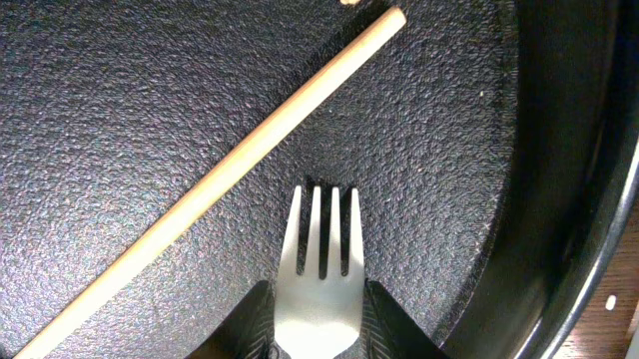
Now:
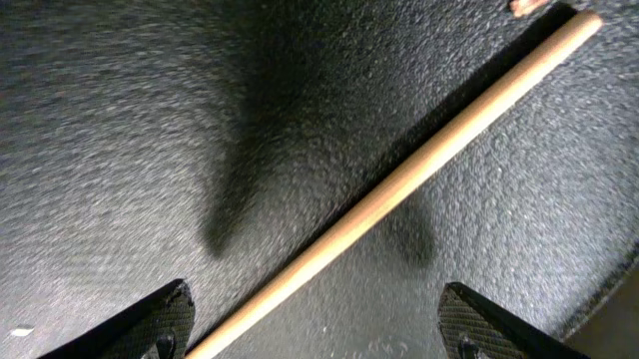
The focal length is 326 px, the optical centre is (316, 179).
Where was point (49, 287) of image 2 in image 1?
out of view
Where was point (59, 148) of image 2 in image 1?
out of view
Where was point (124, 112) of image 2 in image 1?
out of view
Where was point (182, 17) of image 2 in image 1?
out of view
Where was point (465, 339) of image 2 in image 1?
on the gripper
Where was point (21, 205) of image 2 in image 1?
out of view
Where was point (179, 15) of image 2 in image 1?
out of view
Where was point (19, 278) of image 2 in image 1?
out of view
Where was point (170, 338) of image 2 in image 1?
on the gripper
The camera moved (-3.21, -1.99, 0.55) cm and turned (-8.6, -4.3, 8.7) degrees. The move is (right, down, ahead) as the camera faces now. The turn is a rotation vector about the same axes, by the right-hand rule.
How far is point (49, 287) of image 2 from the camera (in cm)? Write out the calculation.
In image 1: out of view, so can't triangulate
Depth by eye ≈ 11.3 cm
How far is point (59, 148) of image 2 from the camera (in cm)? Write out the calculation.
In image 1: out of view, so can't triangulate
Depth by eye ≈ 7.8 cm
